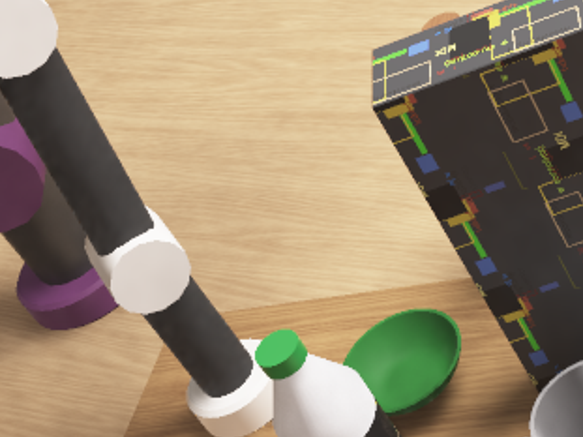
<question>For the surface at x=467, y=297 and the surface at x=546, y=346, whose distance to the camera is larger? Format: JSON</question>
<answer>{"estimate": "surface at x=467, y=297"}</answer>
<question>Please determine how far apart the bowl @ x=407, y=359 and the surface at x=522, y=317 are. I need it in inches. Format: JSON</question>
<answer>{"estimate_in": 7.4}</answer>
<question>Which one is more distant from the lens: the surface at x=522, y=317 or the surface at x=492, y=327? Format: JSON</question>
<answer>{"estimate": "surface at x=492, y=327"}</answer>
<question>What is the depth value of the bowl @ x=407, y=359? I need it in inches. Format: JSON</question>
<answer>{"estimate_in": 46.3}</answer>
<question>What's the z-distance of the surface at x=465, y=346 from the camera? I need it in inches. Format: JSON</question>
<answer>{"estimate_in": 45.7}</answer>
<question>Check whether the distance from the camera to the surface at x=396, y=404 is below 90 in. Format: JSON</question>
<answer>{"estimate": true}</answer>
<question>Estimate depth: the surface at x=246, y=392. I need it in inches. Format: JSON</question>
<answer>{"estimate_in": 46.8}</answer>
